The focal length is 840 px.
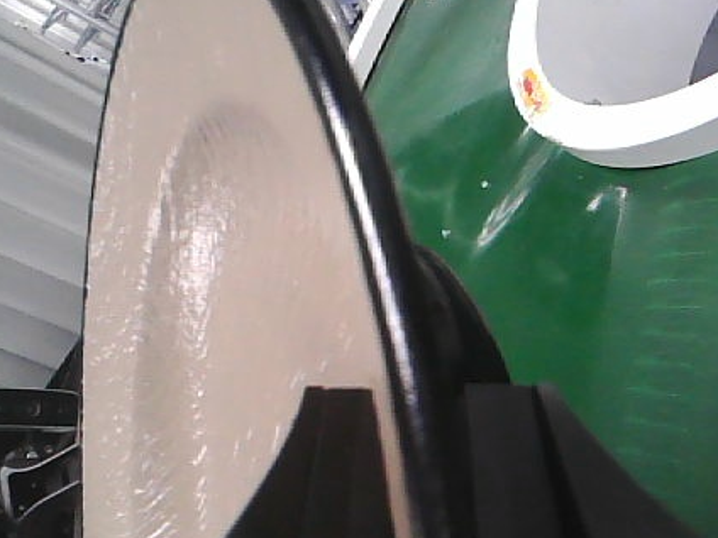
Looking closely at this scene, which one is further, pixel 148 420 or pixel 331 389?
pixel 148 420

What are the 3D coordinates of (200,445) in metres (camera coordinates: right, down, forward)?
(-0.040, 0.045, 0.222)

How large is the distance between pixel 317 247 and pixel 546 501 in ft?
0.274

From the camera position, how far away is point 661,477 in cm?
49.2

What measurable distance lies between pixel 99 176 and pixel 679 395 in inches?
15.25

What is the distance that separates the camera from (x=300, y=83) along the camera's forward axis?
0.135m

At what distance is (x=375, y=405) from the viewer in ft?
0.372

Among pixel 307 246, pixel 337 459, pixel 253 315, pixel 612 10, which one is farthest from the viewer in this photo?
pixel 612 10

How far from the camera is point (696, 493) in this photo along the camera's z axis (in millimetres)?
464

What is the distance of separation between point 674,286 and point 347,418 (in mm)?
497

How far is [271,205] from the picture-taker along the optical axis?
17.9 centimetres

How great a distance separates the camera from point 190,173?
214mm

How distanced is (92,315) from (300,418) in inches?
6.94

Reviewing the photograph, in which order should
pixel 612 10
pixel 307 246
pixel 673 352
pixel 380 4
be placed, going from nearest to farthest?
1. pixel 307 246
2. pixel 673 352
3. pixel 612 10
4. pixel 380 4

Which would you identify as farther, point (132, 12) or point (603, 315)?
point (603, 315)

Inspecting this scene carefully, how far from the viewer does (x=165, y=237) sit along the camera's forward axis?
0.763 feet

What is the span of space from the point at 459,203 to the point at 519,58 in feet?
0.624

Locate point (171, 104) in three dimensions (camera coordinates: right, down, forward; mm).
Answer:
(-46, -41, 210)

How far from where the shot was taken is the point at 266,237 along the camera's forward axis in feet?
0.603

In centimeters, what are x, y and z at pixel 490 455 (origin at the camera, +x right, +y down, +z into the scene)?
(1.5, 2.2, 9.8)

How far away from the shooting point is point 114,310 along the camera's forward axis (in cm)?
26.0

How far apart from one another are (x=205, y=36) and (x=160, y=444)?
0.388 ft

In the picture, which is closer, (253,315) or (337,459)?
(337,459)
